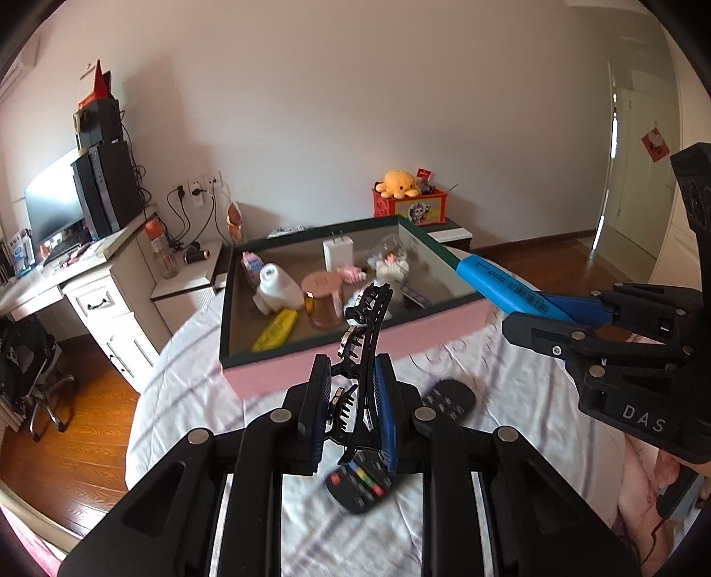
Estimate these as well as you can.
Between the spot at (206, 104) and the spot at (383, 291), the one lying at greater depth is the spot at (206, 104).
Between the spot at (284, 333) and the spot at (559, 290), the one lying at greater depth is the spot at (559, 290).
Between the spot at (473, 359) and the spot at (339, 455), the one lying at greater depth is the spot at (473, 359).
The distance between the lens and the spot at (194, 332) is 13 in.
